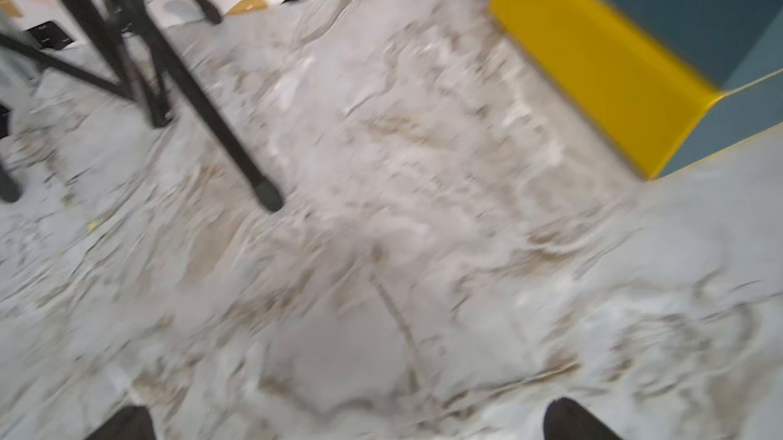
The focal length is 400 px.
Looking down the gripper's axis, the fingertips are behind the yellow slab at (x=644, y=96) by 18.2 centimetres.
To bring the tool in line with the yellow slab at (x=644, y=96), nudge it right.
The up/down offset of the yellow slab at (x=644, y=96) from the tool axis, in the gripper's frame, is 2.7 centimetres up.
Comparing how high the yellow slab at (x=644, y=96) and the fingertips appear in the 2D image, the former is higher.
